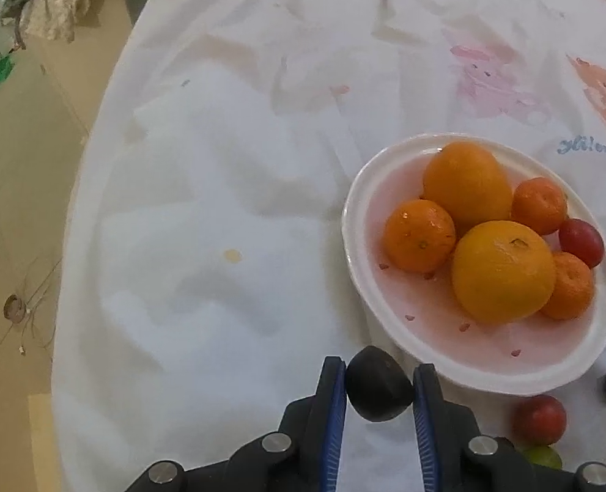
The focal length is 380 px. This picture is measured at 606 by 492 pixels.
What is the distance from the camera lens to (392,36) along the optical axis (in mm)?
344

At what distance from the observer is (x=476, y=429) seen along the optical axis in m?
0.077

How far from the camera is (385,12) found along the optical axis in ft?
1.215

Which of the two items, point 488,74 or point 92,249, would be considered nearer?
point 92,249

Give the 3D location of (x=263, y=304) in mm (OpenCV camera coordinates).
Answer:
(-23, 33, 211)

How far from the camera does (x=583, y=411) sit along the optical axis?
6.73 inches

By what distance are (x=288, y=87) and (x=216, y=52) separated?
0.082m

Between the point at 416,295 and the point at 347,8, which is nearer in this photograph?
the point at 416,295

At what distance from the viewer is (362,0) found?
381 millimetres

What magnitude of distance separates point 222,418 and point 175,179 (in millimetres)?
157

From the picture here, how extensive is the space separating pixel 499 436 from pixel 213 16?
431 millimetres

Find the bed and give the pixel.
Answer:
(229,179)

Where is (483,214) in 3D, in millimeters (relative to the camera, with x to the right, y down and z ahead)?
(108, -21, 210)

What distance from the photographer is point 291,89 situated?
0.305 metres

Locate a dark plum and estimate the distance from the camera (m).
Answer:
(379, 384), 0.116 m

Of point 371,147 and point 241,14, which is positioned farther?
point 241,14

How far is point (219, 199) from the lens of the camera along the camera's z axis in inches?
9.51

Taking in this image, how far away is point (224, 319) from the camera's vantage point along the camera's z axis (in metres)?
0.205

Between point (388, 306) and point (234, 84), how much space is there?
0.753 ft
